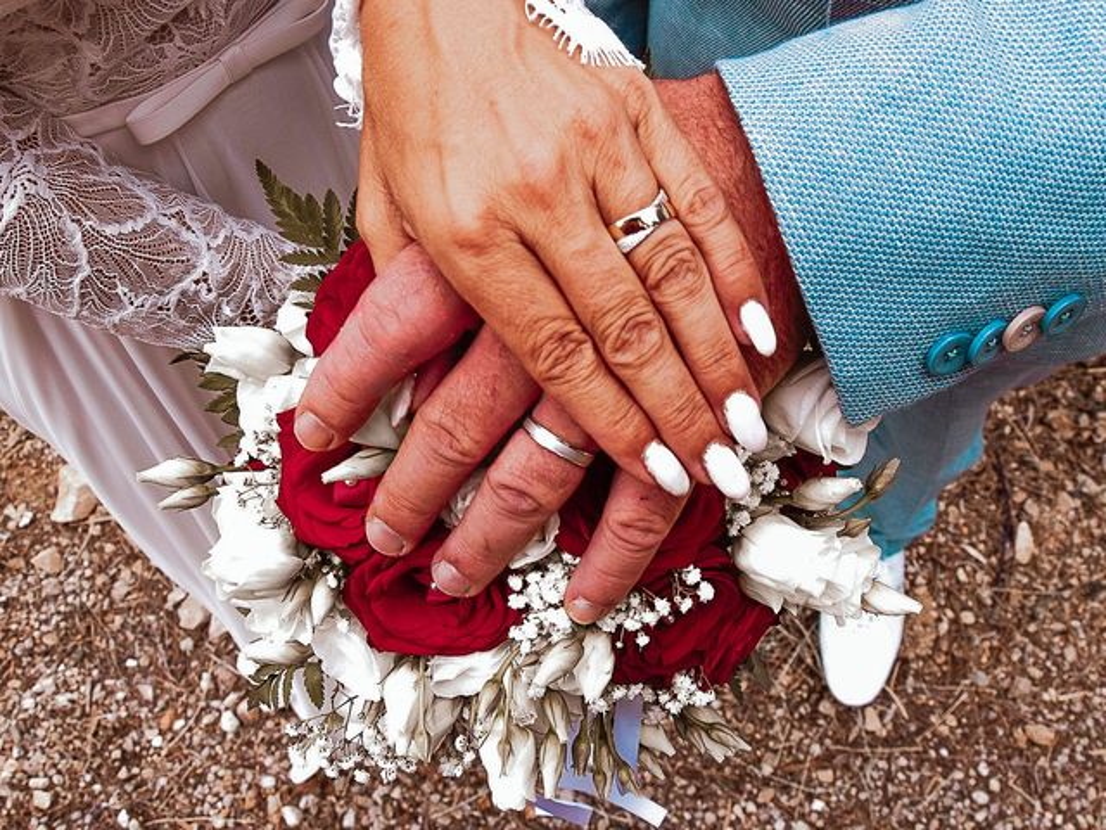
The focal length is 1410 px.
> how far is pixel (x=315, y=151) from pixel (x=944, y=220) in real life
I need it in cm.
33.8
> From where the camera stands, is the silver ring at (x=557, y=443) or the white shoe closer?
silver ring
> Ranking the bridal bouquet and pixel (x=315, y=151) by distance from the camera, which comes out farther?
pixel (x=315, y=151)
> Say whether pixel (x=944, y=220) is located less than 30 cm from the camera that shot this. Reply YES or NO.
NO
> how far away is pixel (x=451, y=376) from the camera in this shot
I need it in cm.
45.6
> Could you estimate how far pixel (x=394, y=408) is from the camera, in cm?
47.3
